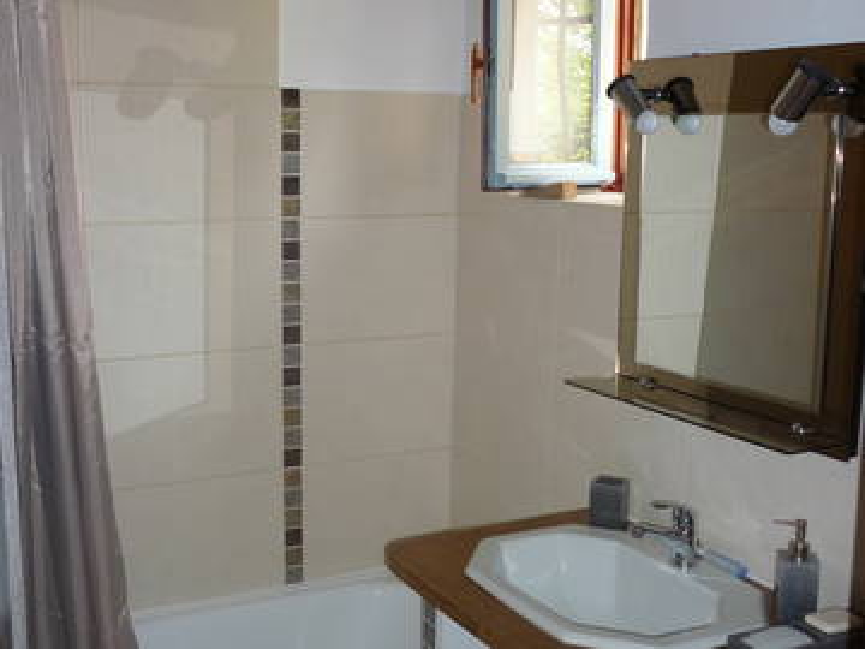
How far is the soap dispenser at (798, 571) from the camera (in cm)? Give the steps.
Edges: (797, 518), (794, 622)
Real size ~ 16.2 cm
Apparent size = sqrt((797 - 794)**2 + (622 - 518)**2) = 104 px
Focal length ~ 1100 px
Distance from the camera = focal length * real size / apparent size = 1100 * 16.2 / 104 = 171.3 cm
